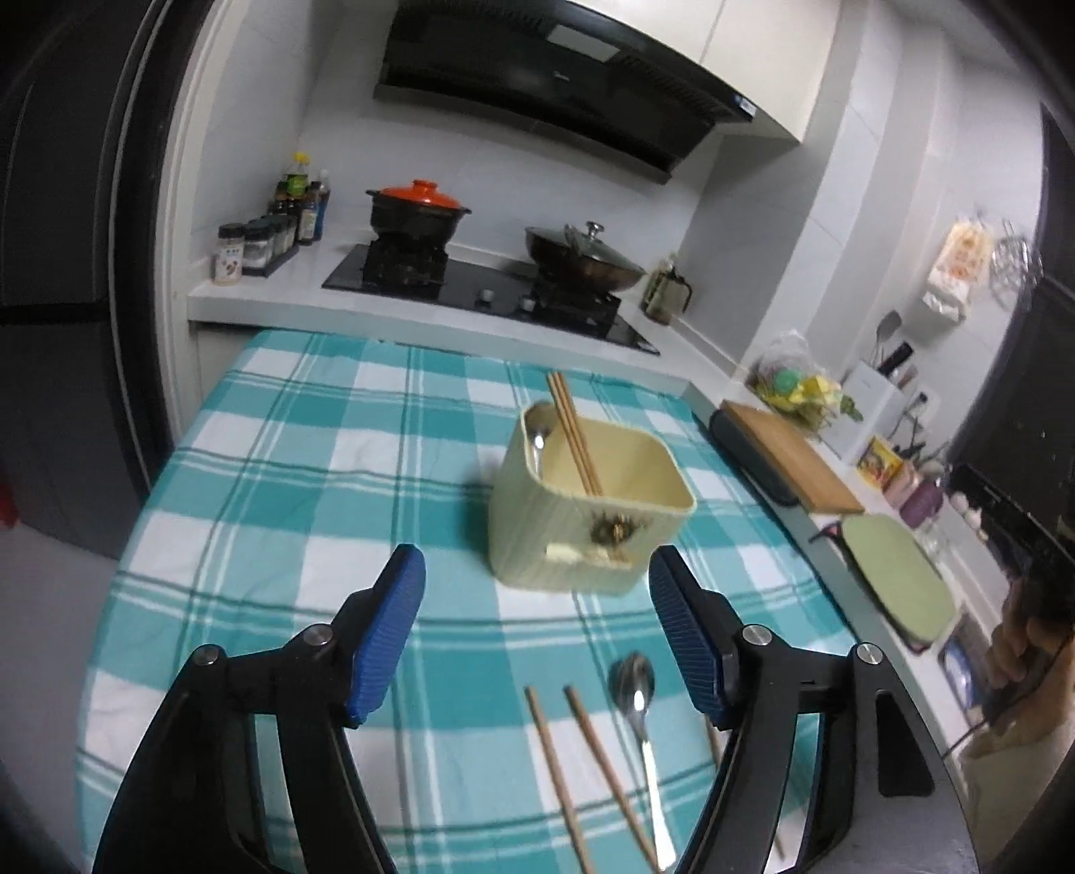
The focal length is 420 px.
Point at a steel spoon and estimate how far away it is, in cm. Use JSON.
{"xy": [632, 681], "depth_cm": 30.3}
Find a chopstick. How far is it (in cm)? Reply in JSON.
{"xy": [531, 696], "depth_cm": 28.6}
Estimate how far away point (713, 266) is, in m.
1.116
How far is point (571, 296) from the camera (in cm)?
97.6
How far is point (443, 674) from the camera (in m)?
0.282
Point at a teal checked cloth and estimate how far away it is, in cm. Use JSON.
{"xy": [330, 450], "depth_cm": 43.5}
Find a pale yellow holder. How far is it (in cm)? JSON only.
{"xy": [554, 538], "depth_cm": 33.9}
